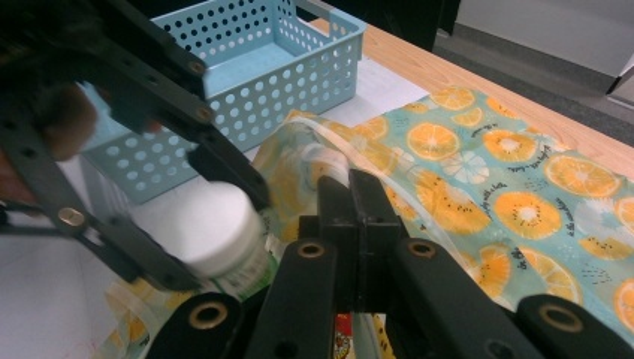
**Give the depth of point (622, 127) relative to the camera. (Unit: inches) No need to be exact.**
Approximately 48 in.

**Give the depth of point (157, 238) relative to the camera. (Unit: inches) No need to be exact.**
Approximately 5 in.

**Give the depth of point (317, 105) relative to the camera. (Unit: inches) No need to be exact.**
Approximately 14 in.

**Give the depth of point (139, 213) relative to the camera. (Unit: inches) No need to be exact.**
Approximately 12 in.

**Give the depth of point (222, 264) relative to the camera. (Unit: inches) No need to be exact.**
Approximately 5 in.

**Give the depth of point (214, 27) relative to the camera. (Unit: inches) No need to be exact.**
Approximately 17 in.

